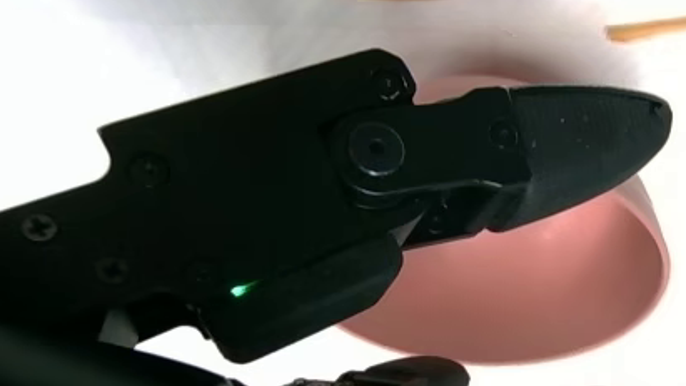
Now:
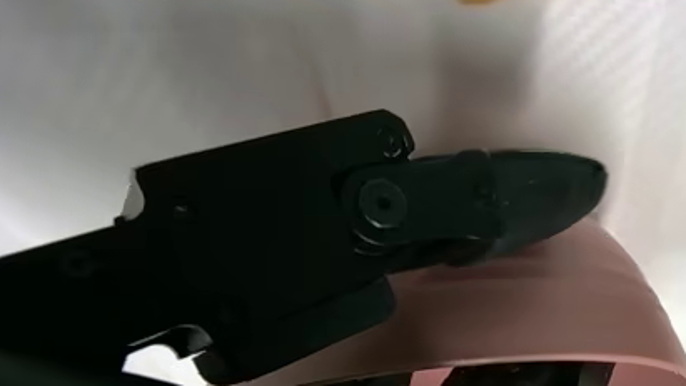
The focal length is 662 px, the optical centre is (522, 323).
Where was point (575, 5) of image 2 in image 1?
[684, 50]
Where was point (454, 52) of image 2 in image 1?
[594, 71]
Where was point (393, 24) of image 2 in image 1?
[557, 47]
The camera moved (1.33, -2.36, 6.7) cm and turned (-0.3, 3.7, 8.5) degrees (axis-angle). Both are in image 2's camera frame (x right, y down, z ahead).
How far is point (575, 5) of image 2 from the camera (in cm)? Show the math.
Same point in image 1: (684, 50)
Lens distortion: small
Corrected for the turn = (684, 50) rotated by (0.3, -3.7, -8.5) degrees = (598, 32)
Parallax in y = 32 − 5 = 27 px
Pixels from centre = 32 − 323 = -291 px
Depth = (focal length × move down − pixels from centre × move ahead) / parallax = (662 × (-2.36) − (-291) × 6.7) / 27 = (-1562.32 − (-1949.7)) / 27 = 387.38 / 27 = 14.3 cm
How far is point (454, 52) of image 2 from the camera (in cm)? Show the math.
Same point in image 1: (594, 71)
Lens distortion: small
Corrected for the turn = (594, 71) rotated by (0.3, -3.7, -8.5) degrees = (513, 63)
Parallax in x = 513 − 454 = 59 px
Pixels from centre = 513 − 522 = -9 px
Depth = (focal length × move right − pixels from centre × move ahead) / parallax = (662 × 1.33 − (-9) × 6.7) / 59 = (880.46 − (-60.3)) / 59 = 940.76 / 59 = 15.9 cm
